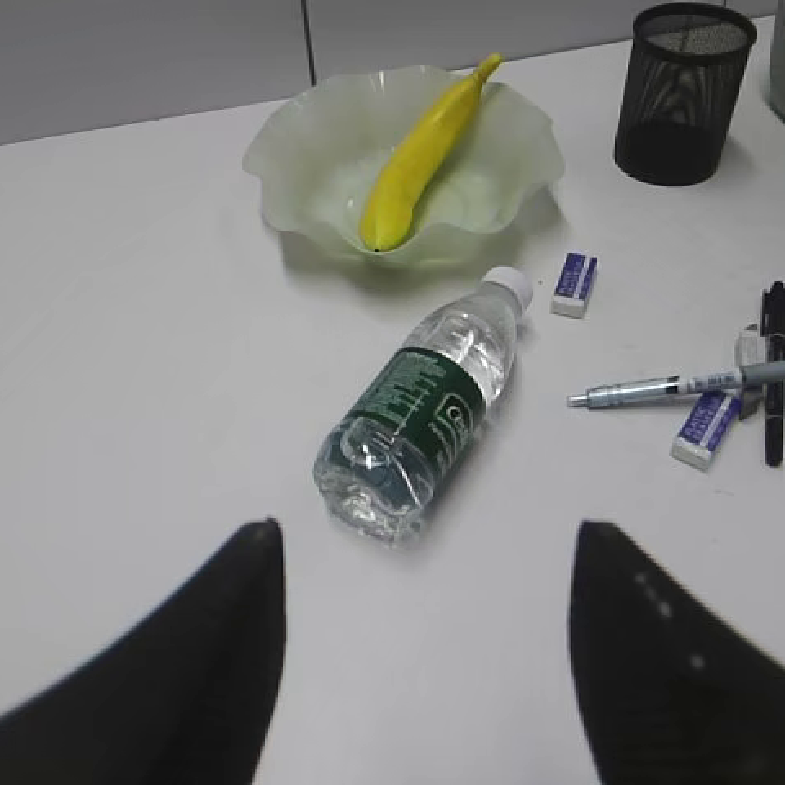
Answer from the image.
| fingertips to the black pen at (776, 301) (metres) | 0.439 |
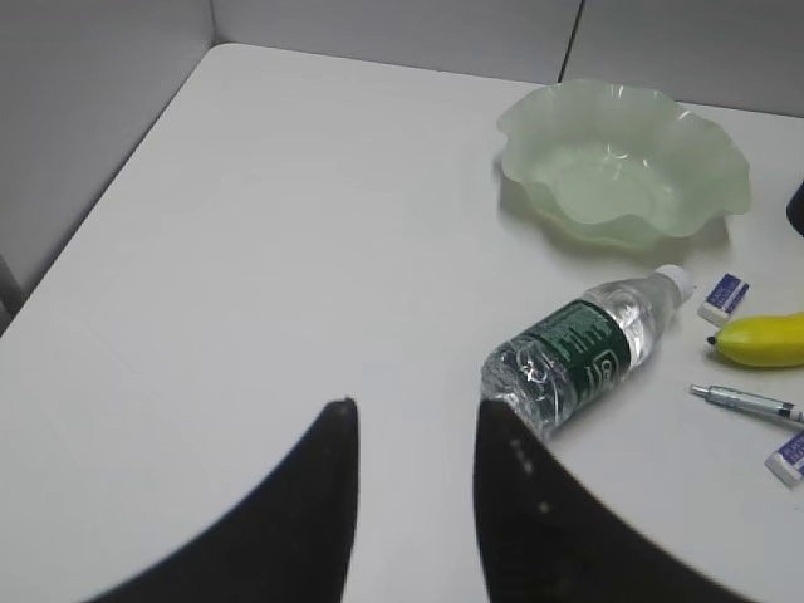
| fingertips to the banana at (755, 339) (metres) | 0.388 |
